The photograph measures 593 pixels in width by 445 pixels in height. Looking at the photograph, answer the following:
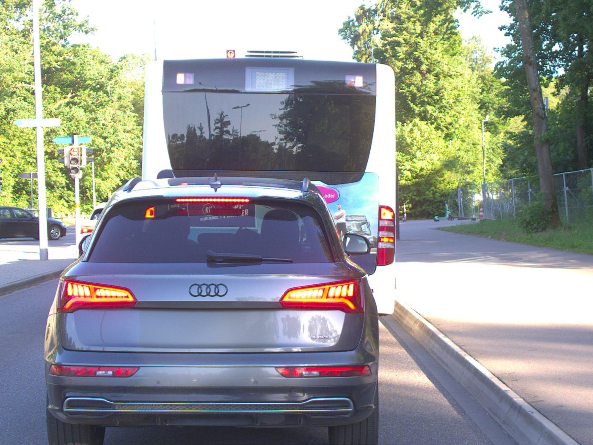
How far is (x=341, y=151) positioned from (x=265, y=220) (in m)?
5.61

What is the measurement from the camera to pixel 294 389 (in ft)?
21.4

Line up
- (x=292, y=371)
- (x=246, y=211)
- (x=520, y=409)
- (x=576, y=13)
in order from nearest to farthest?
(x=292, y=371), (x=246, y=211), (x=520, y=409), (x=576, y=13)

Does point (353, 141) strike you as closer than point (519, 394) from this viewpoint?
No

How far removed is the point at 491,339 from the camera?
12268 millimetres

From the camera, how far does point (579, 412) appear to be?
8060mm

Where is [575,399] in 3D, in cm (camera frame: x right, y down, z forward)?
(187, 118, 854)

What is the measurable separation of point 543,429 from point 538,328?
5.47 metres

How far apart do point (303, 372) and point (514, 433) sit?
7.68 feet

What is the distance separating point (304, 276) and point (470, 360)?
15.2 feet

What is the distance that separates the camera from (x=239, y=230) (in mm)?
6596

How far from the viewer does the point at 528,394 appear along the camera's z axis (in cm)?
891

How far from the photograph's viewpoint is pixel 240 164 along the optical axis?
1232cm

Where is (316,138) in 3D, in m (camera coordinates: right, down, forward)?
(0.19, -0.81, 12.34)

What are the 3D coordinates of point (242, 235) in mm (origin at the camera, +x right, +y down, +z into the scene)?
(-286, 69, 6723)

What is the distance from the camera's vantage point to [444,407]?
30.7 feet

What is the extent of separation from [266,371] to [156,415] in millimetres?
610

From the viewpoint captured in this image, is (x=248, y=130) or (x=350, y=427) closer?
(x=350, y=427)

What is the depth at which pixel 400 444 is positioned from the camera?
26.6 ft

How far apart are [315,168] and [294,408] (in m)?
6.03

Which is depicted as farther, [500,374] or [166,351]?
[500,374]

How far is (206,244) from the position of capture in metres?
6.66

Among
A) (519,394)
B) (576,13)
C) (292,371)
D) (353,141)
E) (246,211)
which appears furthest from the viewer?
(576,13)
